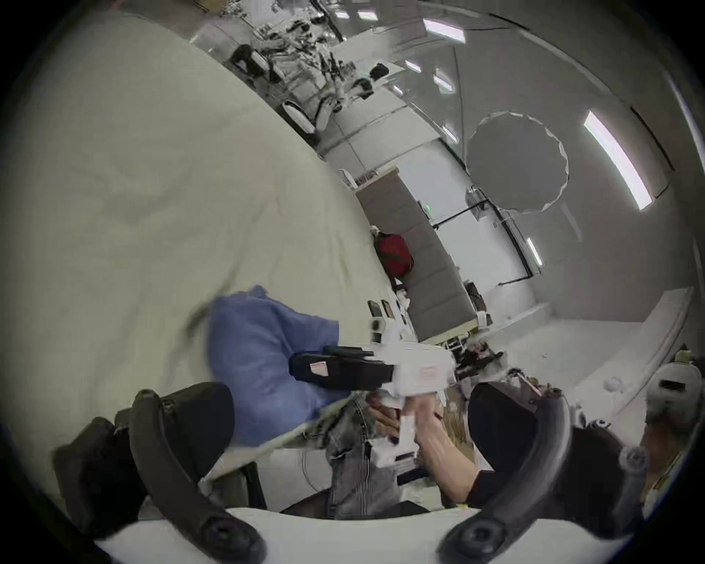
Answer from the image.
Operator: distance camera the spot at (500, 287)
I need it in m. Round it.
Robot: Looks like 6.05 meters.
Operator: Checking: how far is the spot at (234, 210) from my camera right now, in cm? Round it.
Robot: It's 28 centimeters away.
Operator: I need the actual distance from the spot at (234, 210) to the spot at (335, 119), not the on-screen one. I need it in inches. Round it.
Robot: Roughly 165 inches.
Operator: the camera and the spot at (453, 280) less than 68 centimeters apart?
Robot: No
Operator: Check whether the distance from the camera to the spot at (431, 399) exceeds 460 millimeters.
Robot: No
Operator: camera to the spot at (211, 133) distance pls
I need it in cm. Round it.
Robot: Its depth is about 28 centimeters.
